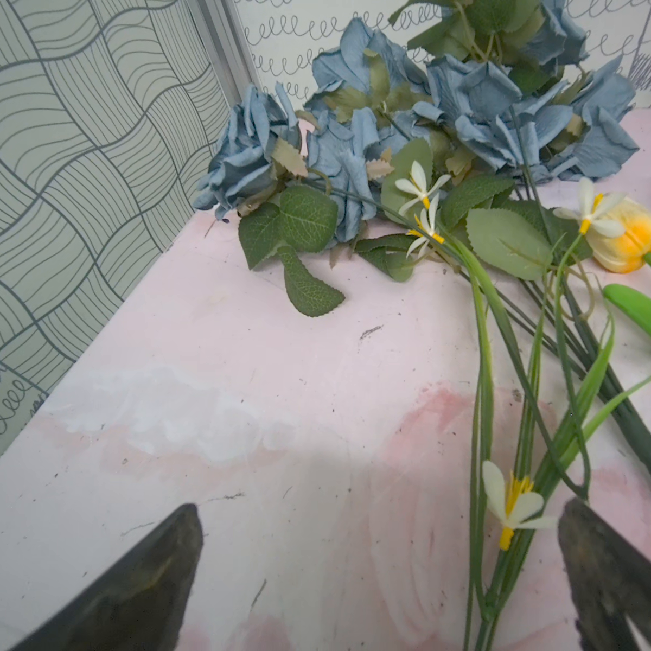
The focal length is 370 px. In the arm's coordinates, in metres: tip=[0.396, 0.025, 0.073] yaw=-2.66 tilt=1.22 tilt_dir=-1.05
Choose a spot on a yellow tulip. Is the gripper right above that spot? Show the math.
Yellow tulip: at (621, 251)
Where the gripper would land: (398, 570)
Gap right in the picture ~ 0.126 m
Gap up in the picture ~ 0.126 m
Picture right, in the arm's axes = (cos(yaw), sin(yaw)) = (cos(-2.66), sin(-2.66)) = (-0.886, -0.463)
Picture up, in the arm's axes = (-sin(yaw), cos(yaw)) = (0.463, -0.886)
Move = gap right * picture right + gap up * picture up = 0.126 * (-0.886, -0.463) + 0.126 * (0.463, -0.886) = (-0.053, -0.170) m
New position = tip + move = (0.396, 0.025) + (-0.053, -0.170) = (0.343, -0.145) m
Length of the move = sqrt((-0.053)**2 + (-0.170)**2) = 0.178 m
Lined up (within 0.02 m)? 0.178 >= 0.02, so no
